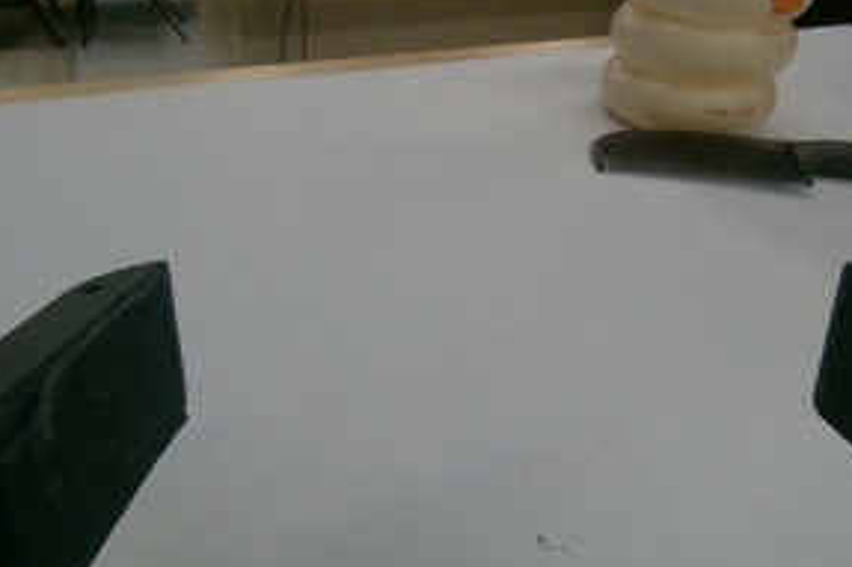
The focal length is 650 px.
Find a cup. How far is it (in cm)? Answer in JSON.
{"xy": [705, 40], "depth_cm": 33.8}
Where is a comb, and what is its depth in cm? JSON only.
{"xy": [755, 158], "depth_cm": 33.6}
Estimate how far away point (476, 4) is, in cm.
169.3
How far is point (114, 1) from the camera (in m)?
3.582
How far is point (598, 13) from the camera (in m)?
1.850
